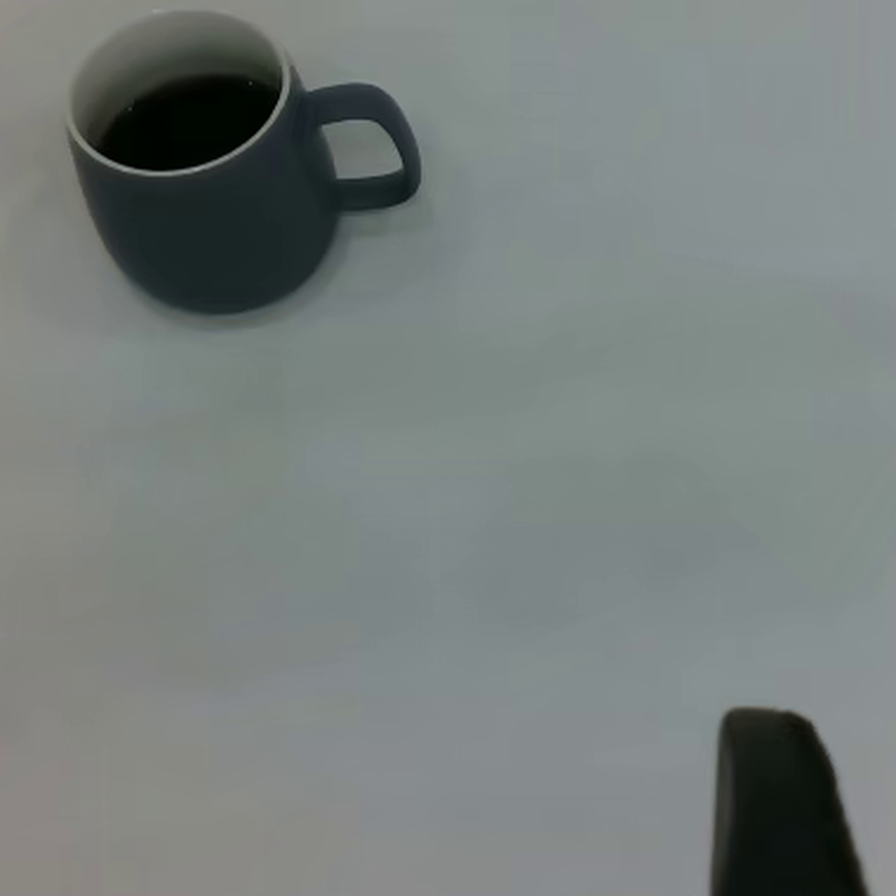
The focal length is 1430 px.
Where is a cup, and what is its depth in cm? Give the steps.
Pixel: (217, 196)
Endpoints: (128, 26), (321, 263)
Span in the image = sqrt((321 - 128)^2 + (263 - 26)^2) = 306 px
Real span ≈ 11.8 cm
Depth = focal length * real span / span in the image = 1430 * 11.8 / 306 = 55.1 cm
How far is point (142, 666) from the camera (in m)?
0.49
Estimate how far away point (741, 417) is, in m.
0.53
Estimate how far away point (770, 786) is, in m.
0.11
